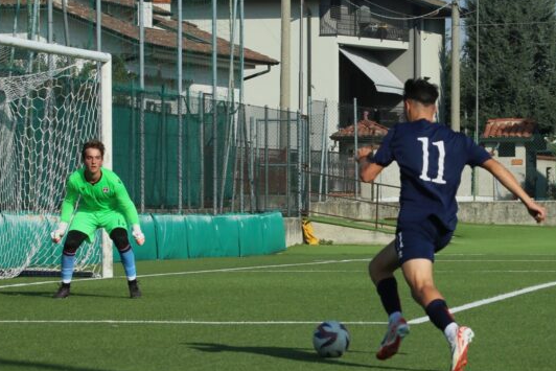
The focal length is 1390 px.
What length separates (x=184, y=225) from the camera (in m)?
25.6

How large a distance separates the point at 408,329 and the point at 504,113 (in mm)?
70887

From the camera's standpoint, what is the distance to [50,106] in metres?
21.8

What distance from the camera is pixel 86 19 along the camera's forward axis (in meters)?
31.8

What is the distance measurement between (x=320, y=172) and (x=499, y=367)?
3161 centimetres

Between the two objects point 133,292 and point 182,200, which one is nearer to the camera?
point 133,292

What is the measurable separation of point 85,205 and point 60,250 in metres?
6.53

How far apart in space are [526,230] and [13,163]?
916 inches

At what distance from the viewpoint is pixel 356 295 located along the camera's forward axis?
14865mm

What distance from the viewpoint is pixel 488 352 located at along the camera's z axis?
31.2 feet

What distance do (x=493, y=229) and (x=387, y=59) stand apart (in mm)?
31283

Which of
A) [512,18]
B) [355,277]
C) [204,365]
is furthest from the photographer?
[512,18]

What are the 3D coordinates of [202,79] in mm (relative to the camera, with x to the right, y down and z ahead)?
(-1870, -2605, 34178)

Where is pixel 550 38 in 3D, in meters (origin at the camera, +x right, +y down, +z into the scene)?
(15.31, -8.29, 78.08)

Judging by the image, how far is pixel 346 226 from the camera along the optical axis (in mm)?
34670

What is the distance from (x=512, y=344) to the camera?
9997mm

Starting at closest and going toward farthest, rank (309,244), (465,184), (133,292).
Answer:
(133,292)
(309,244)
(465,184)

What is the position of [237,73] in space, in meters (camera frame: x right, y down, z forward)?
(-1.24, -3.44, 42.59)

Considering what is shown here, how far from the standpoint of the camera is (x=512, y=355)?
9324mm

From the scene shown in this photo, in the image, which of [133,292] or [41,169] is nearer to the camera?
[133,292]

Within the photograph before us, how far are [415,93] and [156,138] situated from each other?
18.0m

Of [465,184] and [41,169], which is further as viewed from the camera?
[465,184]

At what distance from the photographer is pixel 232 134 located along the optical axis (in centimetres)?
3000
